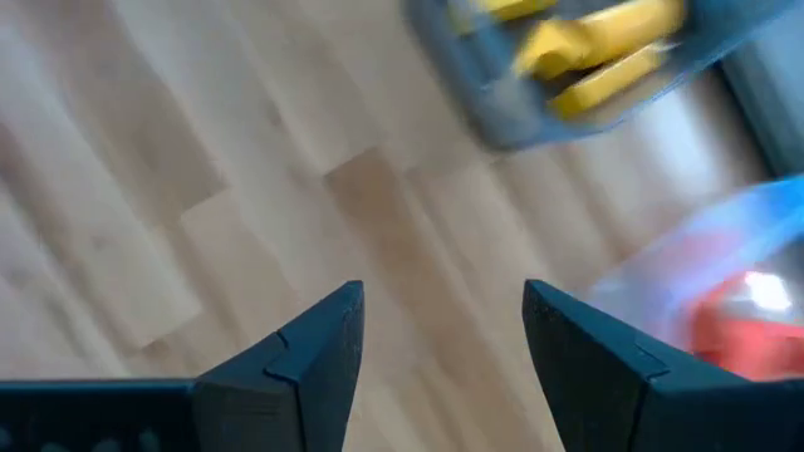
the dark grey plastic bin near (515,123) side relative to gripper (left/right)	Right.
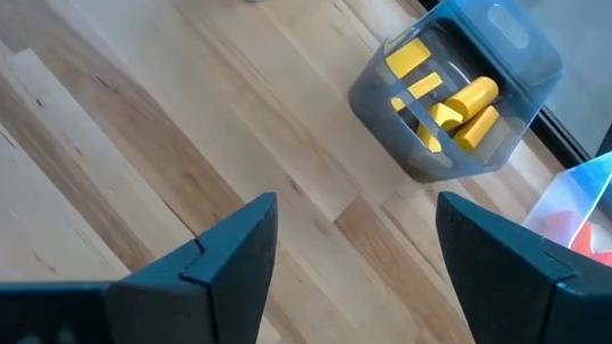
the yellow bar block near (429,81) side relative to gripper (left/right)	Right.
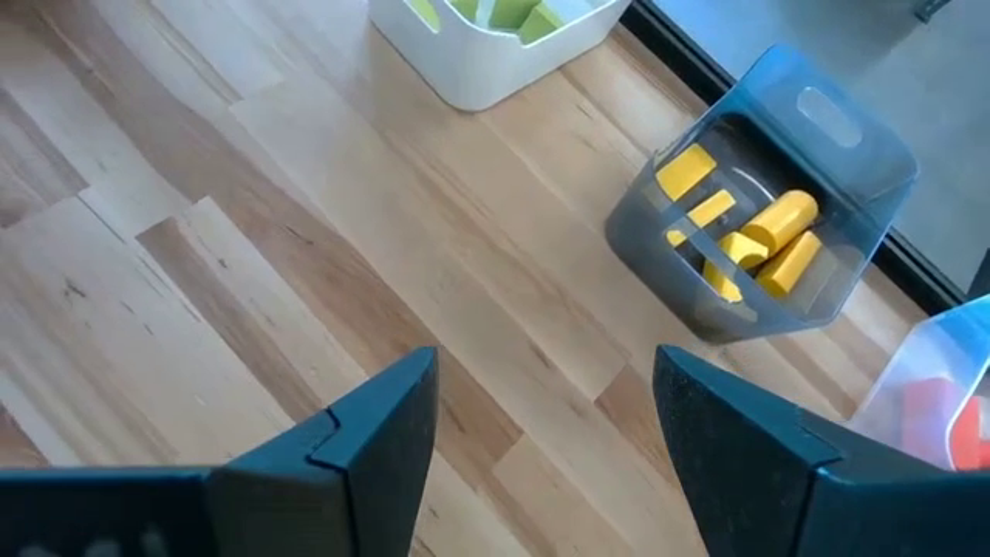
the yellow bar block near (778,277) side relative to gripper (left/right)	Right.
